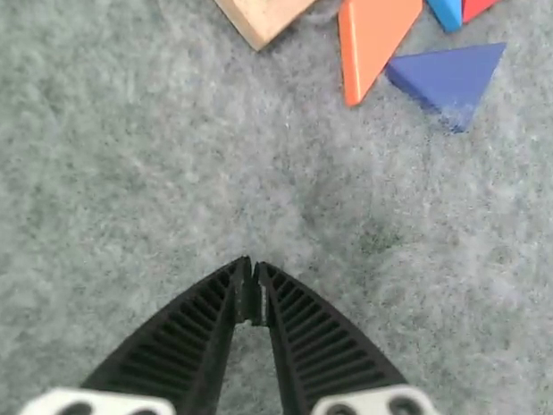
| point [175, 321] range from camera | 99 mm |
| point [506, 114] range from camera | 186 mm |
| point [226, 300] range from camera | 107 mm |
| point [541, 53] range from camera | 196 mm |
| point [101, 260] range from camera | 118 mm |
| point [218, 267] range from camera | 132 mm |
